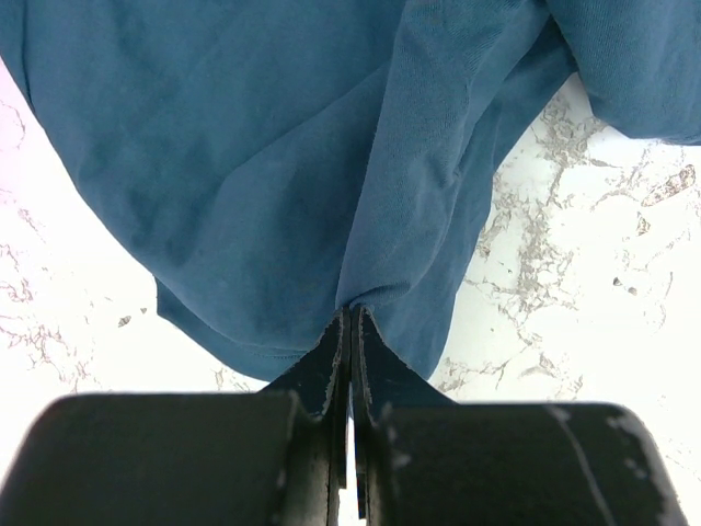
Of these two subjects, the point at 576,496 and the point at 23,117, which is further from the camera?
the point at 23,117

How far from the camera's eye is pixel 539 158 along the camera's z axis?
0.206 m

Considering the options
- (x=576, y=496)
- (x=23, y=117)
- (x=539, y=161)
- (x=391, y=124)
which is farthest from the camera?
(x=23, y=117)

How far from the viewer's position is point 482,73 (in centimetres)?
16.9

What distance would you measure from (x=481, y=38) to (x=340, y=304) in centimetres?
10.9

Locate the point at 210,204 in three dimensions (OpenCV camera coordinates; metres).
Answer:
(-0.074, -0.031, 0.216)

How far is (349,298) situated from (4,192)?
0.788 feet

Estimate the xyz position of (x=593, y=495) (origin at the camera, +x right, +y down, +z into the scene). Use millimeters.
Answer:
(16, 16, 29)

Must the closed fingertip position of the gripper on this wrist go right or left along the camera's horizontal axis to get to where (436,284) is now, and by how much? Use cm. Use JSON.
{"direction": "right", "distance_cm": 3.8}

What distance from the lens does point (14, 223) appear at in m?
0.259

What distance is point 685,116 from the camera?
174 mm

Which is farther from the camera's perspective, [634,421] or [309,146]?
[309,146]

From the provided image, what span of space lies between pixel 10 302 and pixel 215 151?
0.176 m

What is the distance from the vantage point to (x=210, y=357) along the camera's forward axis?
0.250 meters

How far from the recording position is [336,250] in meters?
0.212

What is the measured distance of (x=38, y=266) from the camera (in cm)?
26.1

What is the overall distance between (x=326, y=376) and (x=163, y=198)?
0.169 meters

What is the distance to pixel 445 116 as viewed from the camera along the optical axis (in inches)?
6.02

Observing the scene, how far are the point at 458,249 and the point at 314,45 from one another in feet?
0.394

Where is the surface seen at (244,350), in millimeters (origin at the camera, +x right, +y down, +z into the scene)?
(-60, 46, 231)

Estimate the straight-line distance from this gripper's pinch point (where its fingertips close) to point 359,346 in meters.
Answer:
0.044

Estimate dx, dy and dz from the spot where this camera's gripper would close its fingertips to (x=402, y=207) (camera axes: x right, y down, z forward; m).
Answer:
(0.018, -0.039, 0.005)

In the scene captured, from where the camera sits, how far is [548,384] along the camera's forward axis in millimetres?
220

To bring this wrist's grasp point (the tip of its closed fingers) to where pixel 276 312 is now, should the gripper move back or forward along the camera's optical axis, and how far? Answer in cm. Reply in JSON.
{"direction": "forward", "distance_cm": 6.3}

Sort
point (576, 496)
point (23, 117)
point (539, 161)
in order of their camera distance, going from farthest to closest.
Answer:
1. point (23, 117)
2. point (539, 161)
3. point (576, 496)

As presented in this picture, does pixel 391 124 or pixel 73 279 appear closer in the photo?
pixel 391 124

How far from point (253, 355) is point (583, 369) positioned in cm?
17.1
